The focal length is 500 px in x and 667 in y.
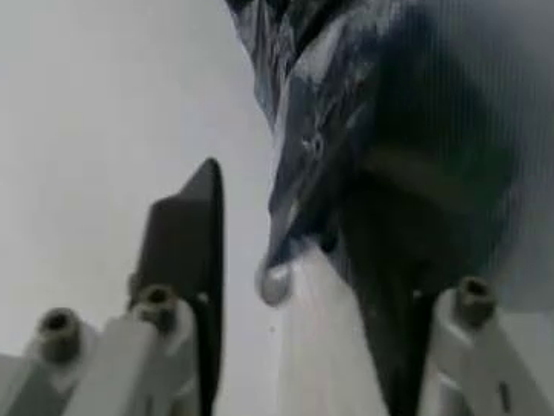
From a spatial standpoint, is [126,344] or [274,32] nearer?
[126,344]

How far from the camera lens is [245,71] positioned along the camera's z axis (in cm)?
19.7

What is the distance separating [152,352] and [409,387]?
53 mm

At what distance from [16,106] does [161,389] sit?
0.305m

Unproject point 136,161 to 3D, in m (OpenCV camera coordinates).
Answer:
(-0.078, -0.019, 0.269)

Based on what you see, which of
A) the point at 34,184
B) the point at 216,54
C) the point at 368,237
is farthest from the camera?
the point at 34,184

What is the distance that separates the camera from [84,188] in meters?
0.318

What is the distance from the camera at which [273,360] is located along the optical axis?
0.862ft

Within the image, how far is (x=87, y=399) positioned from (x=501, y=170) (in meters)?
0.110

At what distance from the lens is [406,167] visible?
0.432ft

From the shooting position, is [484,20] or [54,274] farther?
[54,274]

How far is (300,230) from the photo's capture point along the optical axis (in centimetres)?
12.7

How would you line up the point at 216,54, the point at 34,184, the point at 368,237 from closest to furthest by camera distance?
the point at 368,237, the point at 216,54, the point at 34,184

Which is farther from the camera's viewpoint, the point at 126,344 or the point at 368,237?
the point at 368,237

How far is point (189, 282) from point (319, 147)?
0.043 m

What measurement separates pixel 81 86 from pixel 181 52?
91 mm

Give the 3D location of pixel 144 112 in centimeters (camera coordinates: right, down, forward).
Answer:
(-6.8, -3.7, 24.8)

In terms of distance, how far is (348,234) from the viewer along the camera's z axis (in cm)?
12.2

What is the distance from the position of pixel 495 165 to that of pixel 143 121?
175 mm

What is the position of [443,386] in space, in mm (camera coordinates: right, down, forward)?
(31, 25, 97)

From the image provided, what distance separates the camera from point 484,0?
11.8cm

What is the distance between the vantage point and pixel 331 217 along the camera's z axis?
127mm

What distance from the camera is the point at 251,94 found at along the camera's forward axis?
0.200 metres
